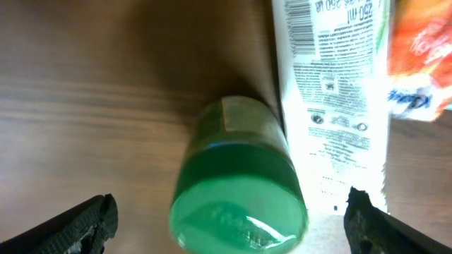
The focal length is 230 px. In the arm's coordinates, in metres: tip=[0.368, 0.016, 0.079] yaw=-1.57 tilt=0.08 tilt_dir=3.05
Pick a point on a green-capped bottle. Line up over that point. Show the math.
Green-capped bottle: at (239, 215)
Spot straight below the gripper: (223, 209)
Gap right in the picture ≈ 0.006 m
Gap up in the picture ≈ -0.003 m
Picture right, in the arm's axes = (cos(yaw), sin(yaw)) = (cos(-1.57), sin(-1.57)) = (0.001, -1.000)
Picture up, in the arm's axes = (-sin(yaw), cos(yaw)) = (1.000, 0.001)
Move = gap right × picture right + gap up × picture up = 0.006 × (0.001, -1.000) + (-0.003) × (1.000, 0.001) = (-0.003, -0.006) m
Target = tip + move = (0.368, 0.016) + (-0.003, -0.006) = (0.365, 0.010) m
Length of the move = √((-0.003)² + (-0.006)²) = 0.007 m
Lined up before moving (within 0.02 m)? 0.007 < 0.02, so yes
